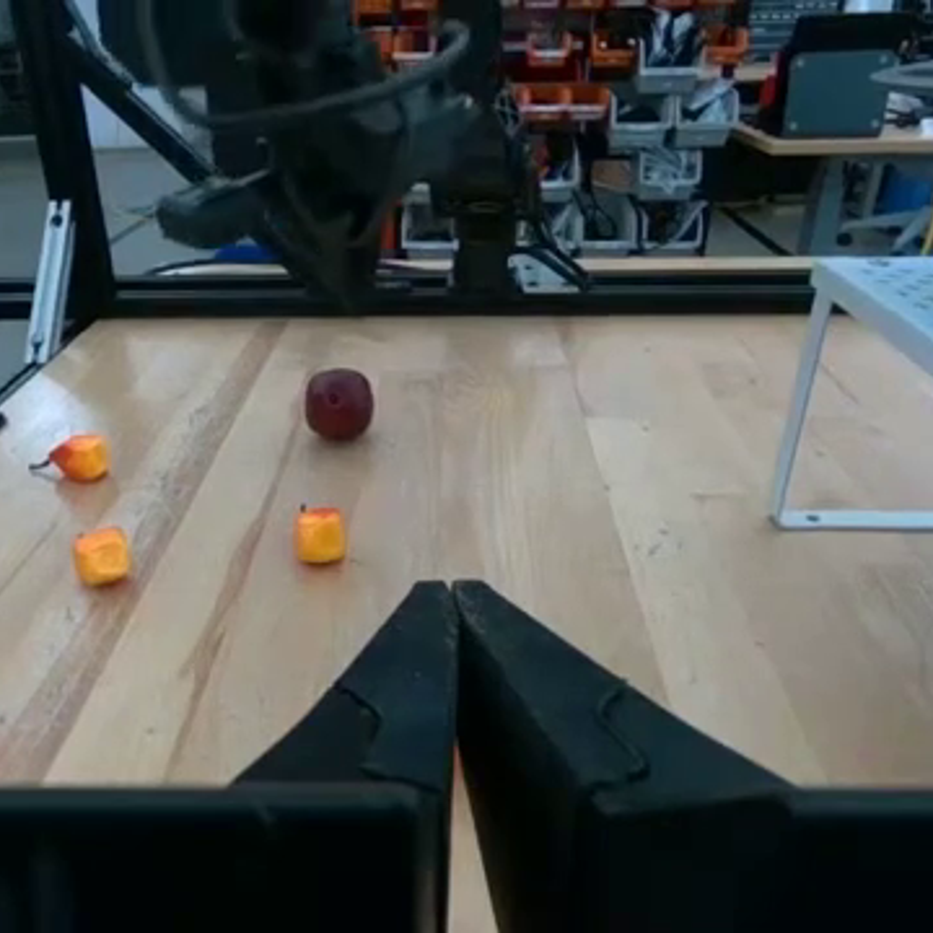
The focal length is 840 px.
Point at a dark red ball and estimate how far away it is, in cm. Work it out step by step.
Position in the image: (340, 390)
Edge pixels: (338, 369), (338, 439)
Apparent size = 439 - 369 = 70 px
Real size: about 4.4 cm
Distance = focal length * real size / apparent size = 840 * 4.4 / 70 = 52.8 cm
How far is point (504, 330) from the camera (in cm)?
71.2
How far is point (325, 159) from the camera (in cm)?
38.9
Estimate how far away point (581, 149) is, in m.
2.267
